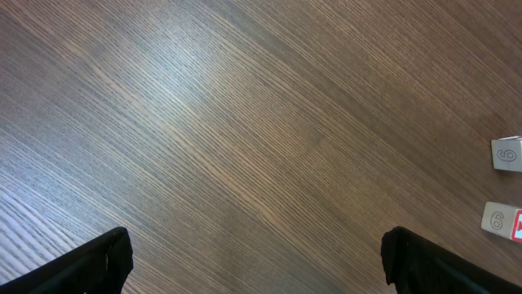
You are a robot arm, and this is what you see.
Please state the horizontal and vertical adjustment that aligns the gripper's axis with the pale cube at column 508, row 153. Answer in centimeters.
right: 23.9 cm, down: 4.4 cm
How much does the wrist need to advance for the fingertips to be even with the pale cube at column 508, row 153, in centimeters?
15.6 cm
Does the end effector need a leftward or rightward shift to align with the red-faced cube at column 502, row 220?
right
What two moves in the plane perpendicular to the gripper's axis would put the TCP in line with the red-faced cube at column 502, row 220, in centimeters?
right: 23.4 cm, down: 10.4 cm
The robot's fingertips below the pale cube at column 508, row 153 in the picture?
yes
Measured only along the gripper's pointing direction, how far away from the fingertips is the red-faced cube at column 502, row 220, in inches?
5.0 in
